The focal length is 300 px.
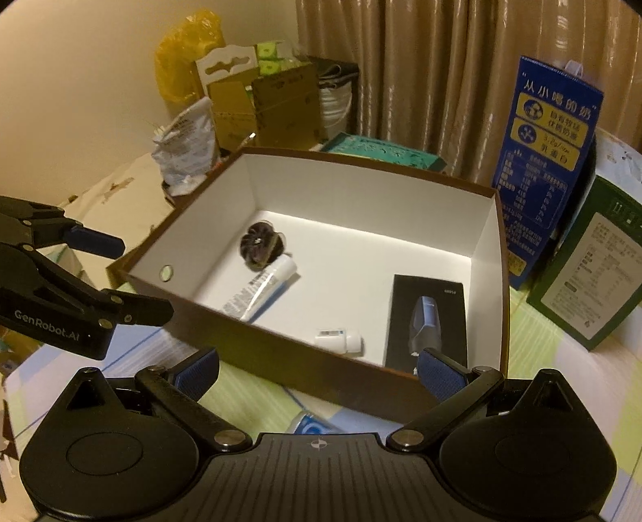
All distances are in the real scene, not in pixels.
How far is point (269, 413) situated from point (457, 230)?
302 millimetres

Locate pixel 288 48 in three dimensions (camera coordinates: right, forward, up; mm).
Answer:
(-134, 1052, 899)

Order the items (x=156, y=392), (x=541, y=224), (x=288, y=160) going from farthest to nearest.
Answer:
(x=288, y=160) → (x=541, y=224) → (x=156, y=392)

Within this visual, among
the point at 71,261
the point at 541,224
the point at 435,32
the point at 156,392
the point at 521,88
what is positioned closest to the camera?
the point at 156,392

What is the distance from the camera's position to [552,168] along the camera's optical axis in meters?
0.226

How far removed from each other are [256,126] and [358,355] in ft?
3.055

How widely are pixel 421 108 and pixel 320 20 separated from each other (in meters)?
0.783

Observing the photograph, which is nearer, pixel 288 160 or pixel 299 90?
pixel 288 160

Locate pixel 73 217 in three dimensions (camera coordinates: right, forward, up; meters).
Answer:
(-1.110, 1.026, 0.216)

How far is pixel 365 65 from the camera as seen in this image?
47.94 inches

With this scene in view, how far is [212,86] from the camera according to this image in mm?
956

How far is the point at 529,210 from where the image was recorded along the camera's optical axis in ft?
0.897

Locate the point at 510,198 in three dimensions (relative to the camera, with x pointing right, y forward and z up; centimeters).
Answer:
(21.1, 28.7, 7.2)

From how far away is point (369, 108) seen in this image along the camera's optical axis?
1.358 m

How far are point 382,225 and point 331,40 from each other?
1.527 m

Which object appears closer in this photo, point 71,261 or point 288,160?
point 288,160

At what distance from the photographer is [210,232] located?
370mm

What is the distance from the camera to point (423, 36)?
39.25 inches

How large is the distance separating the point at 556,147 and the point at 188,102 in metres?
1.426

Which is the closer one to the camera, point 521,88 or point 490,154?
point 521,88

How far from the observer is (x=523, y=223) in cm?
28.8

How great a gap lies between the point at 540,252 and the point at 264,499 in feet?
1.198

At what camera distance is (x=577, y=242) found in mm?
231
